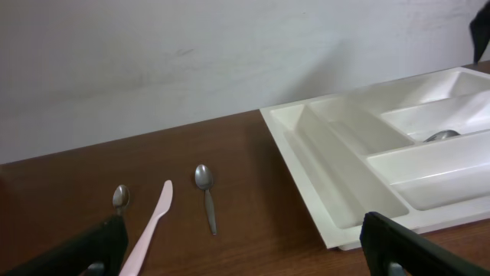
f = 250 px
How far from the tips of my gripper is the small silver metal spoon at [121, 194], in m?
About 0.369m.

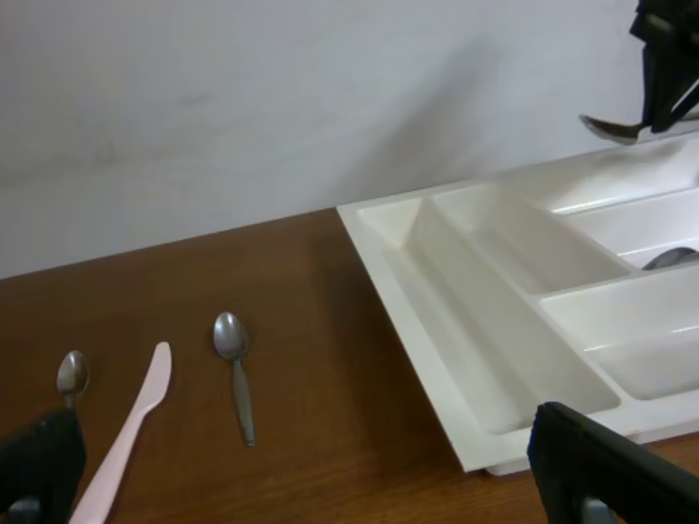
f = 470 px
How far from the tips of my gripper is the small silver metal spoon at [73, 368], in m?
About 0.367m.

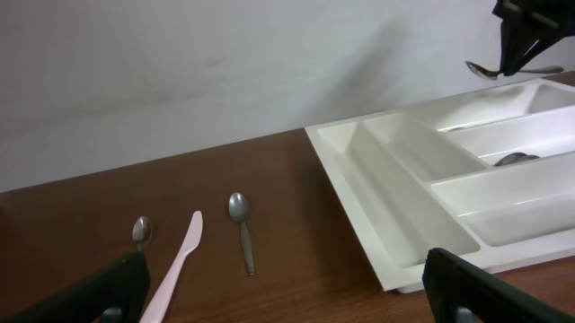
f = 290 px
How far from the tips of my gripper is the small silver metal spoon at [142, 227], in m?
About 0.369m.

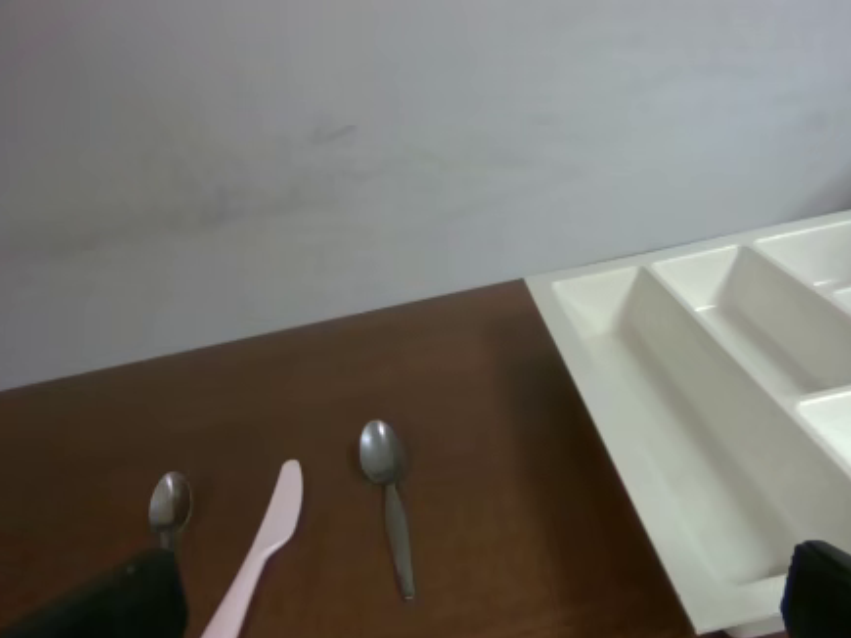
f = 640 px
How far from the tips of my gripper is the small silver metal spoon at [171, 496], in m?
About 0.369m.

